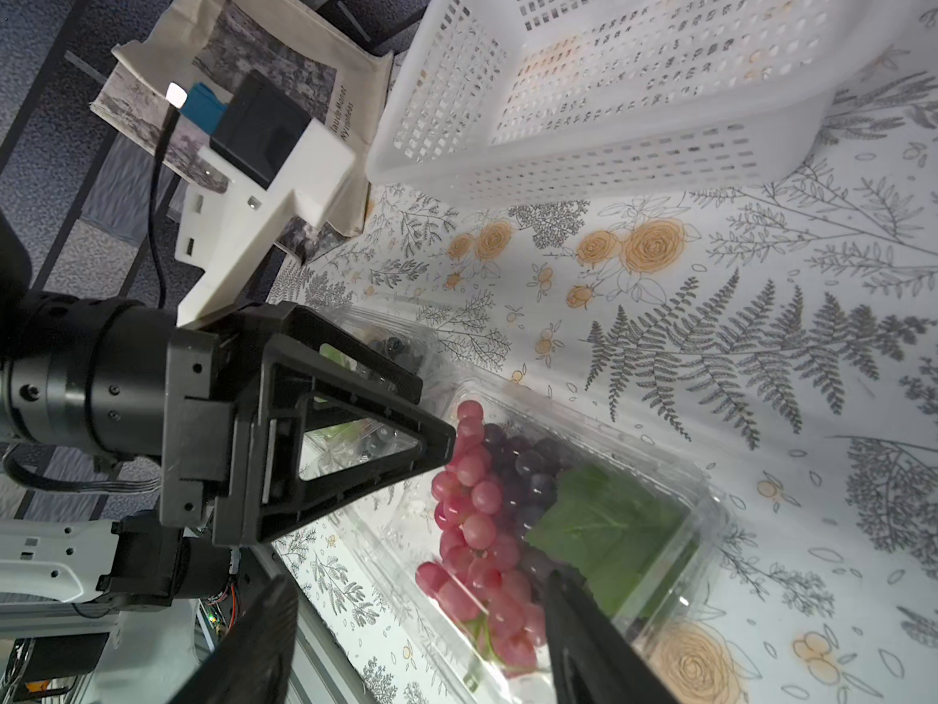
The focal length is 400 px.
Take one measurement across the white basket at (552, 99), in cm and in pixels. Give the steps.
Actual size ~ 32.2 cm
Edges: (387, 103), (829, 103)
Apparent size = 829 - 387 = 442 px
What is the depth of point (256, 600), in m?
0.082
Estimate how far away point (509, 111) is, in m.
0.433
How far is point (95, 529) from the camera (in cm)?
39.6
